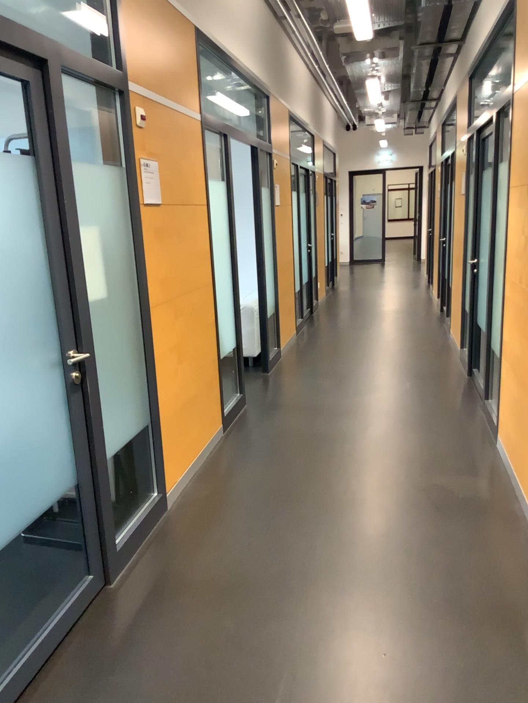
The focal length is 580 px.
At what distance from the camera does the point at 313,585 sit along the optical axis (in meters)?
2.39

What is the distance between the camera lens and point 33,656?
202 cm

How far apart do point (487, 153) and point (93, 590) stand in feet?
11.6

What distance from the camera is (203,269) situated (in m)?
3.74

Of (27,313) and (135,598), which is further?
(135,598)

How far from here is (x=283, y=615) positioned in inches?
87.5

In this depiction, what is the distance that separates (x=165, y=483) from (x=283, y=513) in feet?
2.14

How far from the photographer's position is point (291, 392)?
191 inches

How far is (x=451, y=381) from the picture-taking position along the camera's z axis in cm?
490

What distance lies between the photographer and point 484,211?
3.92 meters

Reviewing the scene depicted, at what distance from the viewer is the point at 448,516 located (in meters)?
2.85

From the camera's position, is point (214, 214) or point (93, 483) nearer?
point (93, 483)

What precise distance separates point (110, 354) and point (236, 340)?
6.89 ft

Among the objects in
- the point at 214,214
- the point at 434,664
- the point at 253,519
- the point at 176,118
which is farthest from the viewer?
the point at 214,214

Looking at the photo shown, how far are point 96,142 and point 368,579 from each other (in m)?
2.25

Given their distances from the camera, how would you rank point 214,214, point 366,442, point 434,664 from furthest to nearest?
1. point 214,214
2. point 366,442
3. point 434,664

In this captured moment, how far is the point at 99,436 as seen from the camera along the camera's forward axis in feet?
7.72

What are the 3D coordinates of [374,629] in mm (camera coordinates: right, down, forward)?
(406, 1043, 2129)

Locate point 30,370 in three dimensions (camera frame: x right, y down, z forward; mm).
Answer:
(-796, 92, 1993)

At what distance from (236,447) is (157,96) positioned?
2.17m

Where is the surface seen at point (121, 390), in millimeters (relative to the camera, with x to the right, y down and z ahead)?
(-647, 211, 2658)

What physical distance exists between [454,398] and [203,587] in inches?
109

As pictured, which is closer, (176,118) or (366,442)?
(176,118)
